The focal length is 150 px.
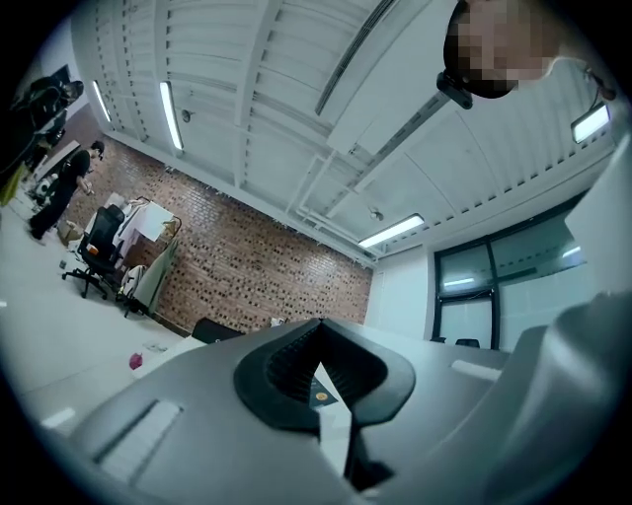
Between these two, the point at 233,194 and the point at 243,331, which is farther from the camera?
the point at 233,194

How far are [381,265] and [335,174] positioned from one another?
7.244ft

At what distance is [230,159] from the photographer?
2.155 metres

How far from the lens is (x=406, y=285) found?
234.8 cm

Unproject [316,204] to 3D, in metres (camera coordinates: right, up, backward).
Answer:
(-0.025, 0.817, -2.657)

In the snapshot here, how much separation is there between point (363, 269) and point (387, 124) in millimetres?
2762

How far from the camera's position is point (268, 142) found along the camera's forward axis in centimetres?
177.0

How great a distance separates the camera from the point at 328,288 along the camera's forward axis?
2.742m

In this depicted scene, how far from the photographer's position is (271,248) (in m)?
2.502

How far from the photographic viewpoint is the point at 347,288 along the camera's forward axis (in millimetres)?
2917

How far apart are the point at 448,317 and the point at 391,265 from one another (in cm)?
143.5

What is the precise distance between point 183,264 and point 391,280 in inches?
143.09

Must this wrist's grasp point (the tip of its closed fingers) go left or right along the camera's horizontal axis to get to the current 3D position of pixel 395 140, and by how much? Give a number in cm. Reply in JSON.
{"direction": "right", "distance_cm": 83.8}

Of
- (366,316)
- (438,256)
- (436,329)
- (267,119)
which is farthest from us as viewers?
(366,316)

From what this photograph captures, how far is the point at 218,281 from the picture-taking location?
78.50 inches

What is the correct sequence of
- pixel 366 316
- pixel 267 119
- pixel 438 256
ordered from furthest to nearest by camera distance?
pixel 366 316 > pixel 438 256 > pixel 267 119

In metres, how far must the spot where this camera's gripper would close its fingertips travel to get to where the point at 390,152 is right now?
1.822

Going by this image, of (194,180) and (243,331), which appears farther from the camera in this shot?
(194,180)

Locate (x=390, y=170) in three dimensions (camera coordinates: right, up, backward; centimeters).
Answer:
(91.7, 100.0, -164.1)

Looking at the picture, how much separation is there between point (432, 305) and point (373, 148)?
233.4 centimetres

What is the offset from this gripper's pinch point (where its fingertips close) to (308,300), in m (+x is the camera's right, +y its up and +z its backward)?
(-0.170, -0.845, -2.406)

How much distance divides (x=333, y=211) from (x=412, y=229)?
147.9 centimetres

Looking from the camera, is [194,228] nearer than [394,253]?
Yes

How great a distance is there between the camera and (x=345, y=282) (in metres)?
2.940

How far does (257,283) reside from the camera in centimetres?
223.7

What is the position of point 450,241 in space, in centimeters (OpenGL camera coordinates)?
(219.6, 13.2, -197.7)

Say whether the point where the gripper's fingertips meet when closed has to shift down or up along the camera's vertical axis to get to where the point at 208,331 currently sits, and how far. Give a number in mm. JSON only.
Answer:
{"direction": "down", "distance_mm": 308}
